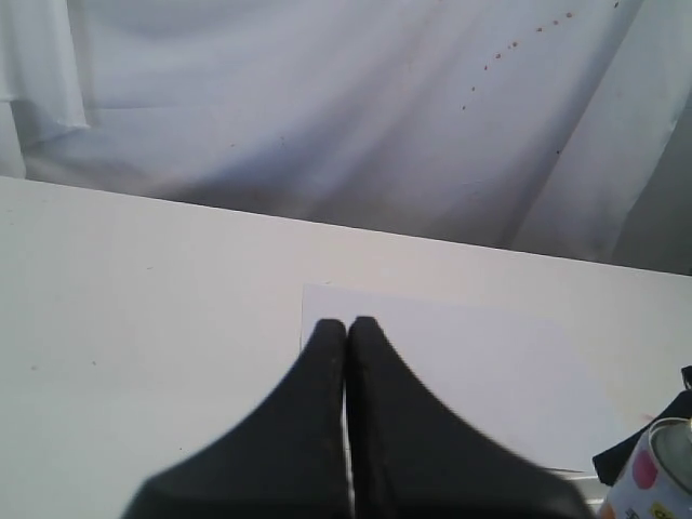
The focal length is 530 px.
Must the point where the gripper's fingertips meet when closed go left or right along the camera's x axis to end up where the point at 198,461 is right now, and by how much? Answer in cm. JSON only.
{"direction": "left", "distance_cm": 1.8}

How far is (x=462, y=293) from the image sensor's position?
67.0 cm

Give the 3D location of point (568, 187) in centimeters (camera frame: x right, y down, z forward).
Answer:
(37.1, -8.0, 88.8)

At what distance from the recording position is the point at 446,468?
6.0 cm

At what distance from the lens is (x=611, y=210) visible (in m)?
0.881

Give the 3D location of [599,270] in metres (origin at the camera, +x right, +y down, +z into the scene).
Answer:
(0.379, 0.052, 0.796)

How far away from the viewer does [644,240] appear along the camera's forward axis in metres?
0.986

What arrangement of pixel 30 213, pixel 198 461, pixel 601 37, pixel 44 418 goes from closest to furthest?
pixel 198 461, pixel 44 418, pixel 30 213, pixel 601 37

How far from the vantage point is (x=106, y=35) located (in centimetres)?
78.9

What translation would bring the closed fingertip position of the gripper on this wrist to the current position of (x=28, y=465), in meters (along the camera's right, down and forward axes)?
(-0.224, 0.130, 0.258)

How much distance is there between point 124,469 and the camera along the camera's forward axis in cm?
38.9

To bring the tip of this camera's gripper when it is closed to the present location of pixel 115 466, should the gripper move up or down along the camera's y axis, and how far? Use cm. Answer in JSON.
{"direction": "down", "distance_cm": 13.5}

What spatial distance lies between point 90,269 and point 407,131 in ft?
1.742

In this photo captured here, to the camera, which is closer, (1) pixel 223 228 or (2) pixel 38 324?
(2) pixel 38 324

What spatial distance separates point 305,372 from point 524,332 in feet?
1.917

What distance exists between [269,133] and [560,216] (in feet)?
1.680

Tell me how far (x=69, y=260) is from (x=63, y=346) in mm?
137

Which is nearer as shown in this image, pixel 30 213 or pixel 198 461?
pixel 198 461

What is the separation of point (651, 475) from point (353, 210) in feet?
2.355

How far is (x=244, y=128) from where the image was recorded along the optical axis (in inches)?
34.37

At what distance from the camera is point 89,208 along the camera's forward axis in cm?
67.9

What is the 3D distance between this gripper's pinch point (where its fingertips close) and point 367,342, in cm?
2.0

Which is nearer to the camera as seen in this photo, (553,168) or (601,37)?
(601,37)

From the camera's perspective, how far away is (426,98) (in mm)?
852

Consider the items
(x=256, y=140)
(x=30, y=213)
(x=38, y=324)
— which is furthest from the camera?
(x=256, y=140)

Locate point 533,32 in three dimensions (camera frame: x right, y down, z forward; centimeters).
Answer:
(27.5, -29.5, 78.3)

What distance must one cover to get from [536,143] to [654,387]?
437mm
